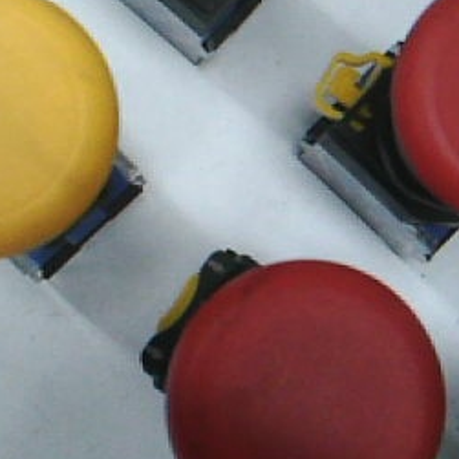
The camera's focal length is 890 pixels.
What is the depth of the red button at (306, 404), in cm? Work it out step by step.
Physical size: about 3.7 cm
Edges: (169, 404), (443, 404)
Apparent size = 443 - 169 = 274 px
Depth = focal length * physical size / apparent size = 890 * 3.7 / 274 = 12.0 cm
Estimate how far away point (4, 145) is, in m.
0.119
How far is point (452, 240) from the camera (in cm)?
20.2
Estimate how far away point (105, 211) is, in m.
0.173
